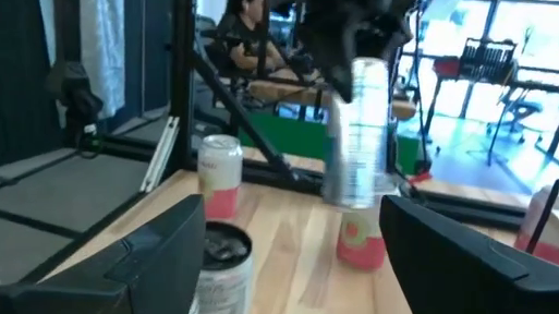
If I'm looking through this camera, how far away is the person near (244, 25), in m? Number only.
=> 1.849
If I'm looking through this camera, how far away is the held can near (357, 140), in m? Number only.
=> 0.306
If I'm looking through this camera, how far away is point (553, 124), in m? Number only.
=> 4.001
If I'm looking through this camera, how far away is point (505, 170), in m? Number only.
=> 3.437
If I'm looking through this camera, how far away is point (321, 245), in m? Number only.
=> 0.519
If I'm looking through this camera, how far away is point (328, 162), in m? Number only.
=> 0.314
